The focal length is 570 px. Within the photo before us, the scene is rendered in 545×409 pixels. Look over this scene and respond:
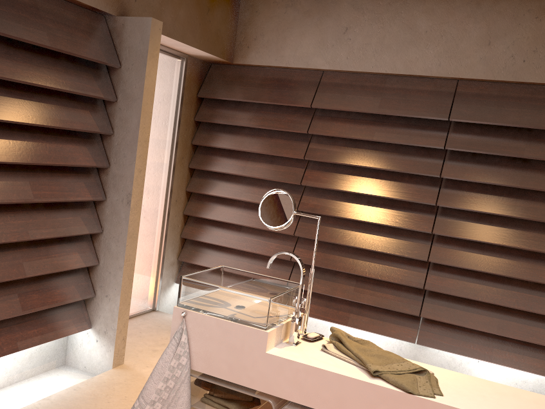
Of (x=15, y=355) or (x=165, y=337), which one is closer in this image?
(x=15, y=355)

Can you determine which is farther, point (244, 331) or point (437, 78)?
point (437, 78)

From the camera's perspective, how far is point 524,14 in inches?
140

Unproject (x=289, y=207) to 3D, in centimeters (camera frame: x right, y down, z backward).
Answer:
(7, 1, -247)

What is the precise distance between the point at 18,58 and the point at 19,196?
0.65 m

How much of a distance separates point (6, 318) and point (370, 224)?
2.38 meters

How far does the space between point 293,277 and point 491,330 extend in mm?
1414

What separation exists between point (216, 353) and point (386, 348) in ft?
7.21

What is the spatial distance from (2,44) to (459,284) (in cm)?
300

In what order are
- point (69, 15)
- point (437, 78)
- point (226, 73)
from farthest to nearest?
1. point (226, 73)
2. point (437, 78)
3. point (69, 15)

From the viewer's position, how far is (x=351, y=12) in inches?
160

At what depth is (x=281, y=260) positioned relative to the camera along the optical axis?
171 inches

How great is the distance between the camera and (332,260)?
13.5 ft

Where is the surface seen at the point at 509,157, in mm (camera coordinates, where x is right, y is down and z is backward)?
(1534, -304, -3654)

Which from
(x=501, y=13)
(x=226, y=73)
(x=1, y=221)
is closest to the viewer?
(x=1, y=221)

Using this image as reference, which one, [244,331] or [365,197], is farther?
[365,197]

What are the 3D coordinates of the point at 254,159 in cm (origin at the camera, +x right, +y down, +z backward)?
(-14, -35, -441)

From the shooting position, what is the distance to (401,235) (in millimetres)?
3942

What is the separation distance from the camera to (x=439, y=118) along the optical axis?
3.74 metres

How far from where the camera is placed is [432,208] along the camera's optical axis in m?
3.86

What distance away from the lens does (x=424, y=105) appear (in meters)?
3.82

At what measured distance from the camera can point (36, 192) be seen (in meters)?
2.87

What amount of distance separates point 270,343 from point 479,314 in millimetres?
2066
